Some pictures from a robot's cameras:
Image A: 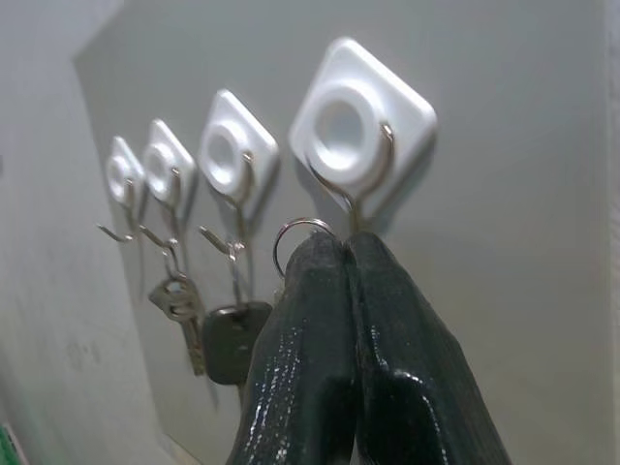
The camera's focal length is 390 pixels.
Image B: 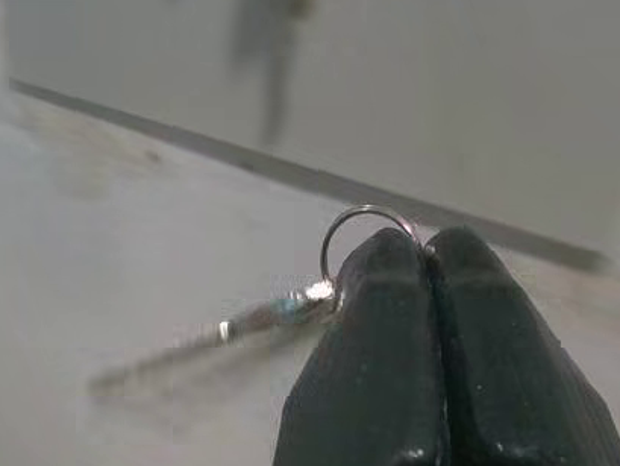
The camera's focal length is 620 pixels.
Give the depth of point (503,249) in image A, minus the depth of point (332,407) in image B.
1.5 inches.

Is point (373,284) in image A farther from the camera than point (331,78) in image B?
No.

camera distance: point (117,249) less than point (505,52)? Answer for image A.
No.

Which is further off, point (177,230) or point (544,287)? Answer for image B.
Point (177,230).

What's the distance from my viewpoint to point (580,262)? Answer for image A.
3.4 inches.

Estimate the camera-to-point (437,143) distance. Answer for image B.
8.4 inches.

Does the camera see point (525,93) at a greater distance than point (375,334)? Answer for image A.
Yes.

